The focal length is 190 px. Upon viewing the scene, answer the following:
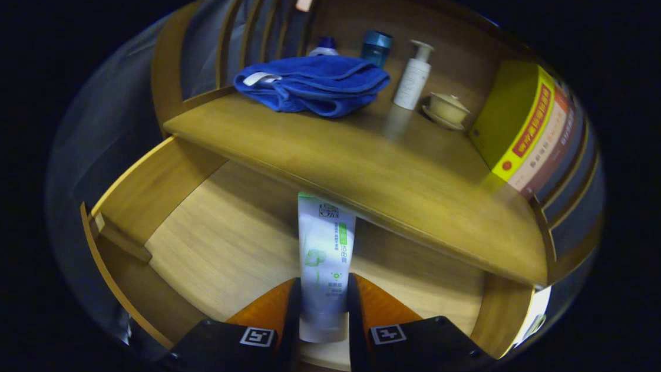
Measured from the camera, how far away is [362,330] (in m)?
0.057

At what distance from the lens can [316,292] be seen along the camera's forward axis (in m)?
0.104

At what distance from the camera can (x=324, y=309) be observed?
3.88 inches

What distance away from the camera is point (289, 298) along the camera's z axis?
0.301 ft

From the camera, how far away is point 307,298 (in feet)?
0.335

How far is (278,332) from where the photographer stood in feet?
0.177
